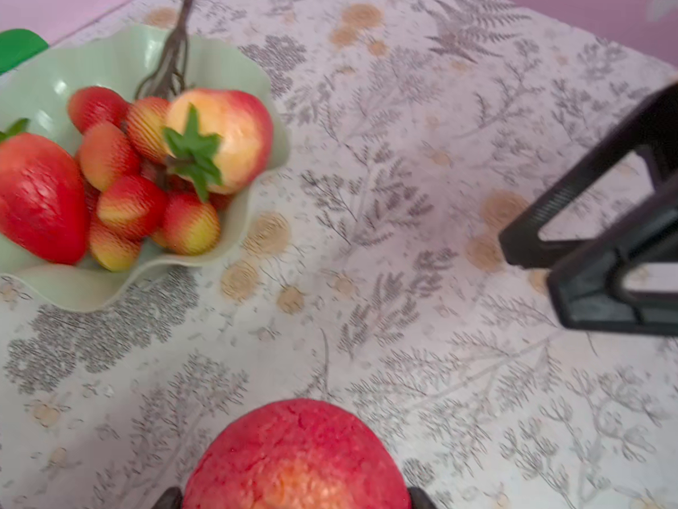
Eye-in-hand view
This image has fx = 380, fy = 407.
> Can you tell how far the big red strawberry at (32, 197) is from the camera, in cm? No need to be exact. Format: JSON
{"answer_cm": 21}
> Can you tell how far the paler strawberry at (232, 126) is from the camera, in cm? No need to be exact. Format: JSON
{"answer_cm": 20}
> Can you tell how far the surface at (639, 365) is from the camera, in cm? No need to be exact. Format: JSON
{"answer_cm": 24}
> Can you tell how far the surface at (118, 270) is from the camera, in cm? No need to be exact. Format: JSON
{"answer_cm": 24}
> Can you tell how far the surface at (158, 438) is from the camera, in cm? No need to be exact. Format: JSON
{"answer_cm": 21}
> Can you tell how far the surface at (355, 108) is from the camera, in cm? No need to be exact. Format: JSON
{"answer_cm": 35}
